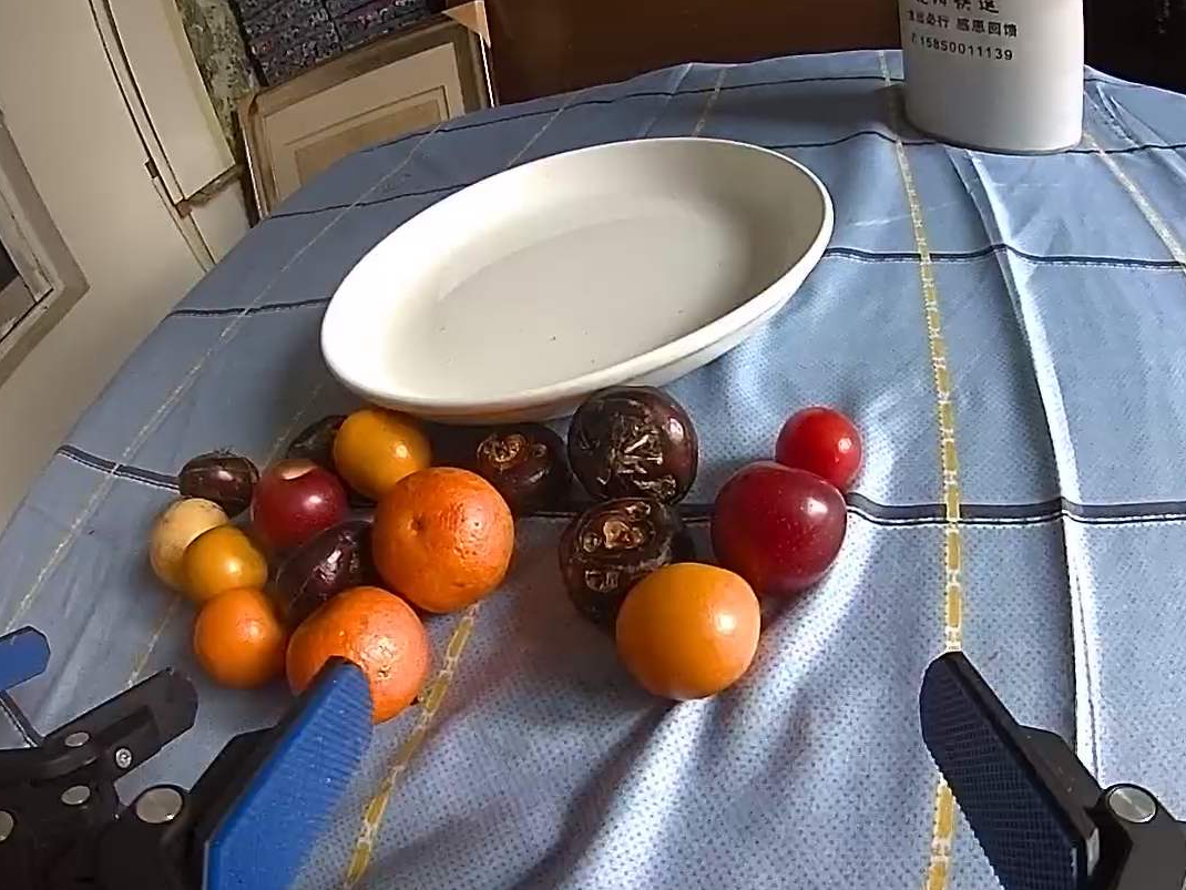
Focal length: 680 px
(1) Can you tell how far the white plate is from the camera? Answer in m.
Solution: 0.349 m
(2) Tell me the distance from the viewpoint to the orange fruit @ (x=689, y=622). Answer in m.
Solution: 0.167 m
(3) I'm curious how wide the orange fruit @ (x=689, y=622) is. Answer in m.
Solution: 0.036 m
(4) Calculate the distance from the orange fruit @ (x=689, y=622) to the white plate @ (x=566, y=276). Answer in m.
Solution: 0.236 m
